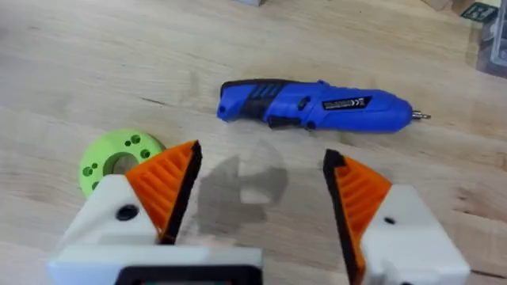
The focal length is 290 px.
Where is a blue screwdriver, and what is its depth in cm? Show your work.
Pixel: (286, 103)
Endpoints: (323, 128), (325, 82)
Apparent span = √((325 - 323)² + (128 - 82)²) = 46 px
Physical span ≈ 4.8 cm
Depth = focal length · physical span / apparent span = 290 · 4.8 / 46 = 30.3 cm
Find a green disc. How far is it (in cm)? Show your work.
Pixel: (123, 142)
Endpoints: (79, 176), (147, 134)
Apparent span = √((147 - 79)² + (176 - 134)²) = 80 px
Physical span ≈ 8.0 cm
Depth = focal length · physical span / apparent span = 290 · 8.0 / 80 = 29.0 cm
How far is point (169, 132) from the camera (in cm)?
32.7
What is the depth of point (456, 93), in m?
0.341
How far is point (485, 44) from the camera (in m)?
0.345
